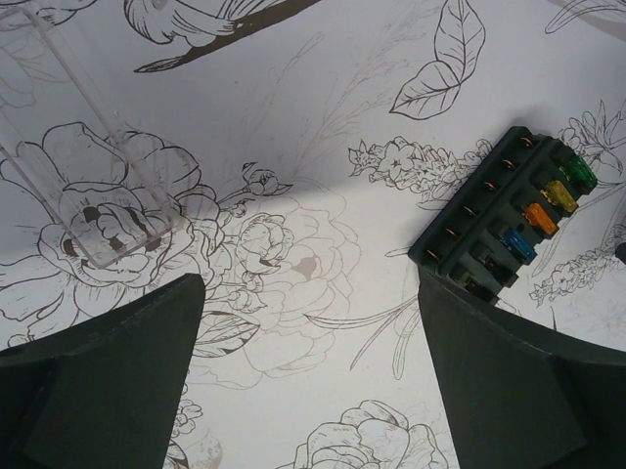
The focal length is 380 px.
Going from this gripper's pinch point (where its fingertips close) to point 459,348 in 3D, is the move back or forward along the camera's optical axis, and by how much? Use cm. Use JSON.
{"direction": "back", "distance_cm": 4.1}

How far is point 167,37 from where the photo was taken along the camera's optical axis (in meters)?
0.161

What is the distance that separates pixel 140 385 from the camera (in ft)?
0.318

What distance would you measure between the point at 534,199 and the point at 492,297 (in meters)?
0.054

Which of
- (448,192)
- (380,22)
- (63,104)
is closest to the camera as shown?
(63,104)

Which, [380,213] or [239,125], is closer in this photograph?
[239,125]

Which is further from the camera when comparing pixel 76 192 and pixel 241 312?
pixel 241 312

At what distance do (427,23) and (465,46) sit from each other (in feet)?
0.077

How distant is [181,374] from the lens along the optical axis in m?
0.127

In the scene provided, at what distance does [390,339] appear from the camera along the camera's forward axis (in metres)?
0.229

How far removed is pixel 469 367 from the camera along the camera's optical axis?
0.102m

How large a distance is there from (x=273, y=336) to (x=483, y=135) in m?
0.160

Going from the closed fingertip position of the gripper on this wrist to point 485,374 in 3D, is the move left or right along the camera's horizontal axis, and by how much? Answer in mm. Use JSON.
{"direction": "right", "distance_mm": 48}

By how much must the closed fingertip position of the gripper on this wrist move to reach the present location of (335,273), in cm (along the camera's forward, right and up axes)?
(5.9, 1.8, -0.2)

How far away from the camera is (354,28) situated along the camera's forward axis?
0.179 meters

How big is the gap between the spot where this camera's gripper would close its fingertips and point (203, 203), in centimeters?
6.6

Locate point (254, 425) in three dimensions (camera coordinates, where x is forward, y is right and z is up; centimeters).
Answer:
(22.2, -3.4, -11.0)

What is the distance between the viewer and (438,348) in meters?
0.126

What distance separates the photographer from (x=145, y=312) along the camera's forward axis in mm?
102

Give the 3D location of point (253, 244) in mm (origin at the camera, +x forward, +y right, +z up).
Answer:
(194, -30, -4)

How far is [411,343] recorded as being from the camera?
0.233m

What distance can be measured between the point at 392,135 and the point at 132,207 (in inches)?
5.19

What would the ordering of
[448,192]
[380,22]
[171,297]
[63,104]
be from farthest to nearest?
[448,192]
[380,22]
[63,104]
[171,297]

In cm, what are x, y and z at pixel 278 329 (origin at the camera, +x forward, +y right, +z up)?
(21.0, -1.9, -5.1)

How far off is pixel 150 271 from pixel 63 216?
44 mm

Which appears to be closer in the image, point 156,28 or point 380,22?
point 156,28
